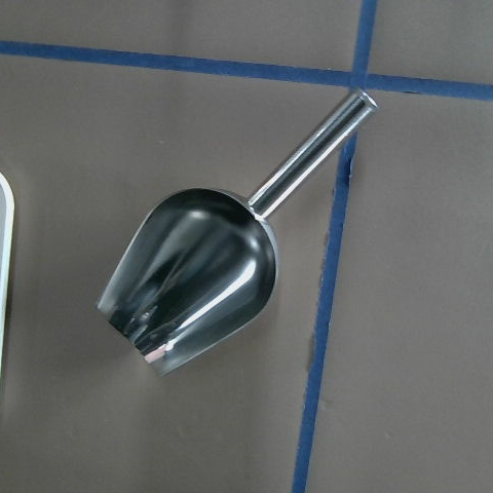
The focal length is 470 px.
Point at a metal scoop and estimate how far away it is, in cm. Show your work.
Pixel: (194, 276)
Opposite edges: (128, 337), (372, 100)
Size in the image = sqrt((372 - 128)^2 + (337 - 100)^2) = 340 px
Physical size: about 23.3 cm
Depth = focal length * physical size / size in the image = 470 * 23.3 / 340 = 32.2 cm
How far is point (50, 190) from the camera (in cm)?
36.2
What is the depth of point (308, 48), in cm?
32.6
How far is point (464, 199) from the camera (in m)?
0.319
